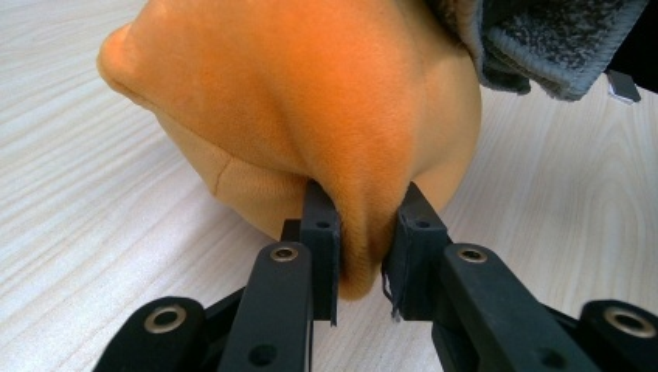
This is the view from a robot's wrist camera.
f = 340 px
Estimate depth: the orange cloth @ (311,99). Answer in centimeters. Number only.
8.9

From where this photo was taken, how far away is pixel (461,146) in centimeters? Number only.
11.0

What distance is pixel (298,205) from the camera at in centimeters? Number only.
10.3

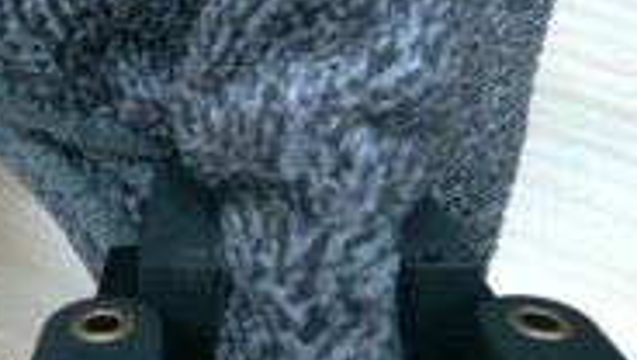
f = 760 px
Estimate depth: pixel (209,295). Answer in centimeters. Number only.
7.6

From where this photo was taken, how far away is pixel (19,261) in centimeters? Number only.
19.2

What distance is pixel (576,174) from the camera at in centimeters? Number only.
24.4

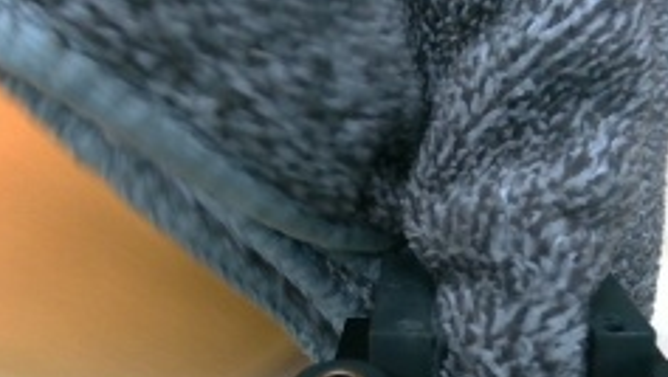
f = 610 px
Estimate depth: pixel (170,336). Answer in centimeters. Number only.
17.6

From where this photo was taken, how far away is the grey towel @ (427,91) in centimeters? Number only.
8.7

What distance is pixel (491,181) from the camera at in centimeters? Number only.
7.5

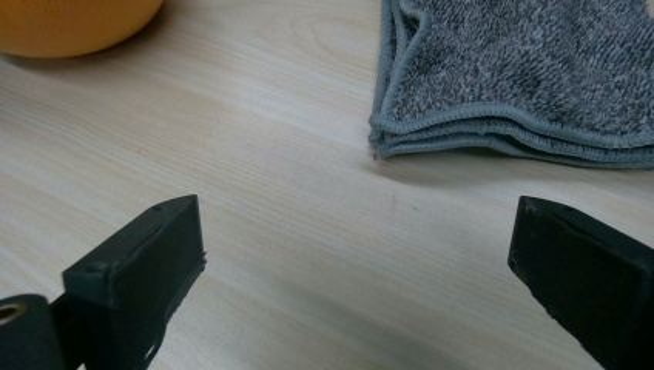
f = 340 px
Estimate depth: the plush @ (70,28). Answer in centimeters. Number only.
16.6

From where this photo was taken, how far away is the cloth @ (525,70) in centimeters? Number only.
13.3

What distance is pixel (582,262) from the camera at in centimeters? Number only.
6.8

